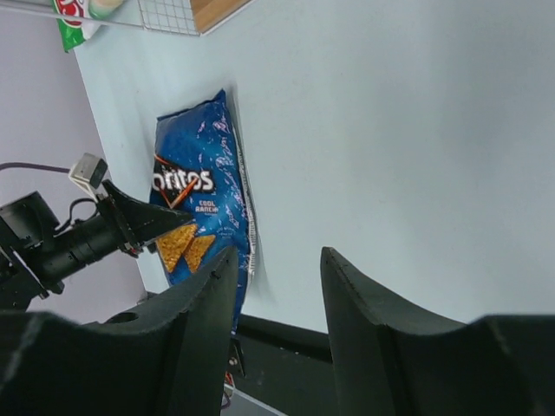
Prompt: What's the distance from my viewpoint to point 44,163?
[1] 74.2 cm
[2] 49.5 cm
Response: [1] 74.2 cm

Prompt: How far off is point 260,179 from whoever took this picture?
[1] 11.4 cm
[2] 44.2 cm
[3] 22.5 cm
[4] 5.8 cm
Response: [2] 44.2 cm

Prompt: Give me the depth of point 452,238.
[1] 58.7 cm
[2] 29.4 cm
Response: [2] 29.4 cm

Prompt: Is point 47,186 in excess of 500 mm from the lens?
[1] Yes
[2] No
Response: [1] Yes

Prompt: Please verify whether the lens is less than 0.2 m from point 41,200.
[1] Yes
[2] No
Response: [2] No

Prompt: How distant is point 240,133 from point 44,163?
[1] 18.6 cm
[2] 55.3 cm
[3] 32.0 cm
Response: [2] 55.3 cm

